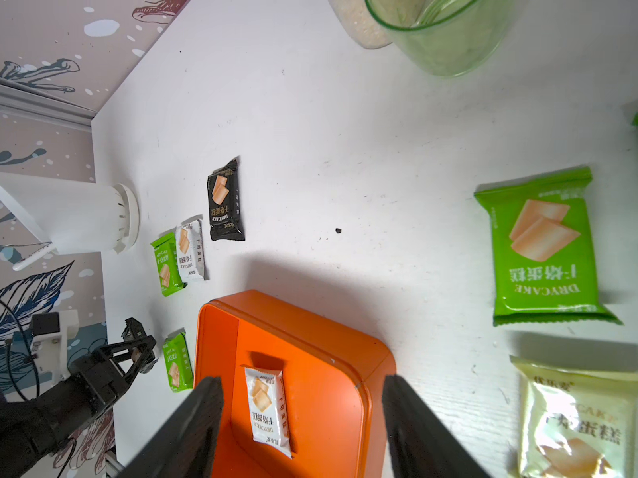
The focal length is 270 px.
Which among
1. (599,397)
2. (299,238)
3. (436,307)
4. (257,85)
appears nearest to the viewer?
(599,397)

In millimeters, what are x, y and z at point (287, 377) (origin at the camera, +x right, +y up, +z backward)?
(-34, -133, -277)

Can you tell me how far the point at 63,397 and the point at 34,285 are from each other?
1.198 ft

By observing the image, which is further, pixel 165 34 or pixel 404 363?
pixel 165 34

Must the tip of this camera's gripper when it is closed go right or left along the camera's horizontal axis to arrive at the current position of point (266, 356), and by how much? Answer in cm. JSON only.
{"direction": "left", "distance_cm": 5.1}

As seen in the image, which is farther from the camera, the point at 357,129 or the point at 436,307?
the point at 357,129

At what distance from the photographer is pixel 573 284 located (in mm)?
155

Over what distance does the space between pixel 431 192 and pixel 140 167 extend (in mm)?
469

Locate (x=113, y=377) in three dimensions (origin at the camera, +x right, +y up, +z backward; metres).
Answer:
(-0.259, -0.163, -0.320)

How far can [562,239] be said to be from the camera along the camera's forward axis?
0.157 m

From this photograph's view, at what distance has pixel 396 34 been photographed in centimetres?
13.8

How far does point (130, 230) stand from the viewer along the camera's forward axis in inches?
17.23

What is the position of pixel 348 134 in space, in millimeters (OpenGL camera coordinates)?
(25, 85, -236)

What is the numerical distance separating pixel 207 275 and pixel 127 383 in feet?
0.528

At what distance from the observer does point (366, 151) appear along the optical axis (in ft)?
0.750

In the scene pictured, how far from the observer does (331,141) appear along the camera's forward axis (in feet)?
0.805

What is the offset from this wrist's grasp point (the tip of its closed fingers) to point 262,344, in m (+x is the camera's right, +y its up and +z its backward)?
(-0.057, -0.059, -0.199)

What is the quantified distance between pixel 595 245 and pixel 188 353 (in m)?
0.432

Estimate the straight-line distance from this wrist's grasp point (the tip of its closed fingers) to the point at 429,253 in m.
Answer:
0.146

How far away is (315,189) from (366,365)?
147 millimetres

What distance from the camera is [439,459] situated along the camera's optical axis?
0.063 metres

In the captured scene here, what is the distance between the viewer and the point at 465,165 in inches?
7.56

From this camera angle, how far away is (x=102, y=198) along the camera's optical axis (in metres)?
0.404

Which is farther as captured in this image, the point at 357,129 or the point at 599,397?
the point at 357,129

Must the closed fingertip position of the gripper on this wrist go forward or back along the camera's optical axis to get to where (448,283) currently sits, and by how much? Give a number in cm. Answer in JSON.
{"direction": "forward", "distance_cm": 10.4}

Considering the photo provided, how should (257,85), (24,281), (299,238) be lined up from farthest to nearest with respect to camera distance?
(24,281)
(257,85)
(299,238)
